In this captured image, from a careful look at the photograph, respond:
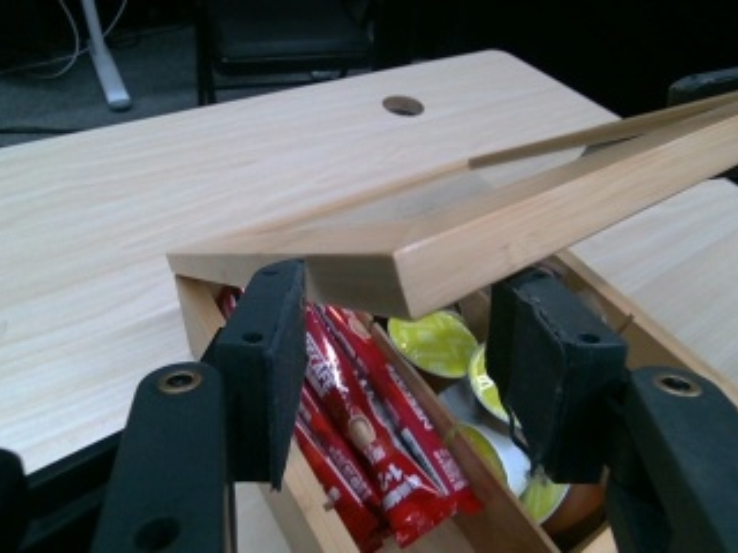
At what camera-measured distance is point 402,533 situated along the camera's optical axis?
0.20 meters

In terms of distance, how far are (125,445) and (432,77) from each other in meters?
0.68

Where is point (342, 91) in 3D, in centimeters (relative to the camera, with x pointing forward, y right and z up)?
(60.4, -3.2, 22.4)

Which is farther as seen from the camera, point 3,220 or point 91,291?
point 3,220

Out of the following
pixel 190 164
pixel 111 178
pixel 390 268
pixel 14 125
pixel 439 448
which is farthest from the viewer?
pixel 14 125

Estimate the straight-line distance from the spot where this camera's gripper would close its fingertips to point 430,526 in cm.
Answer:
13.1

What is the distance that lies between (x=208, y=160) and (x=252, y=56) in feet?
2.61

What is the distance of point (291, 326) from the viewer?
0.274ft

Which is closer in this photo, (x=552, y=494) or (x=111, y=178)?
(x=552, y=494)

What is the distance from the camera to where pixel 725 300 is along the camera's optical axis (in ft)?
1.41

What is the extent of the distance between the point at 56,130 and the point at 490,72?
145.6 cm

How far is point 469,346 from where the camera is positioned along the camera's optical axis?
0.28 m

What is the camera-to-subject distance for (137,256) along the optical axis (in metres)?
0.38

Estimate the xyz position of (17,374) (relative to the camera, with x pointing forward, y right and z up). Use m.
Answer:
(0.299, -0.215, -0.060)

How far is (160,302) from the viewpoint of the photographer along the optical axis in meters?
0.35

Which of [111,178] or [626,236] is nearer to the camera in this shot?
[111,178]

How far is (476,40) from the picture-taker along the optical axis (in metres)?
1.55

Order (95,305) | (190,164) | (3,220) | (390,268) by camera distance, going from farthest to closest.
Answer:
1. (190,164)
2. (3,220)
3. (95,305)
4. (390,268)

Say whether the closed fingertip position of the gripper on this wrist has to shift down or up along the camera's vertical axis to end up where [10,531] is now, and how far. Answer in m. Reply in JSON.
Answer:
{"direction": "down", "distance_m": 0.019}

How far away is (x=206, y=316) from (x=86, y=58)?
82.71 inches

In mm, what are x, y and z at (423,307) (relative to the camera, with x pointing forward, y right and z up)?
(89, 9, -5)

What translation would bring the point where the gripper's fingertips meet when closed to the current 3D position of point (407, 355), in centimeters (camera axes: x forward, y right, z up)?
(14.1, 1.2, -3.3)

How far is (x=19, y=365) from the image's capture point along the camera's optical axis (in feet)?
1.00

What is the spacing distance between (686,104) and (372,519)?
24.4 centimetres

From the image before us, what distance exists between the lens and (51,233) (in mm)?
382

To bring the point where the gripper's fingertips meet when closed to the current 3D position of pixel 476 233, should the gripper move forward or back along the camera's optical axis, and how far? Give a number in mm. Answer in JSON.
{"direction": "back", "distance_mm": 24}

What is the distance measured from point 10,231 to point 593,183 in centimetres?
42.6
